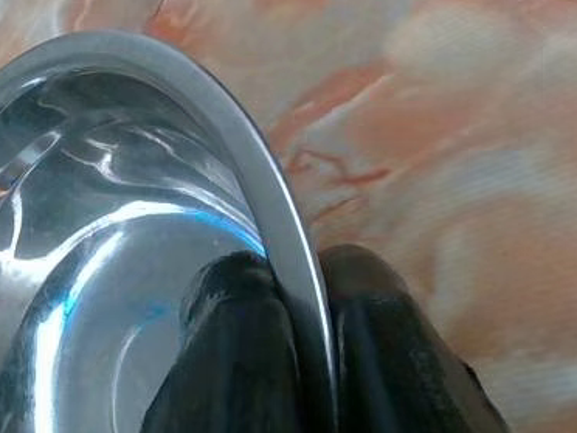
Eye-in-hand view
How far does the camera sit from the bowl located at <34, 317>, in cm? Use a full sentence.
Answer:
Measured from the camera, the bowl located at <34, 317> is 15.6 cm away.
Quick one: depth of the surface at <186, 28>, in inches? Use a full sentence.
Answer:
The camera sees the surface at <186, 28> at a depth of 6.5 in.
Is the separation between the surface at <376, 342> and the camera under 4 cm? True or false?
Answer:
False.
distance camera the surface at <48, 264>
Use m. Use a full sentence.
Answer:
In this image, the depth of the surface at <48, 264> is roughly 0.155 m.
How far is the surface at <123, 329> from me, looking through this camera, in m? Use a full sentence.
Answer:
The distance between the lens and the surface at <123, 329> is 0.147 m.
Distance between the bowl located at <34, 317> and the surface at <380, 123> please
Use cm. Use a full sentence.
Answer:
The distance from the bowl located at <34, 317> to the surface at <380, 123> is 10.0 cm.
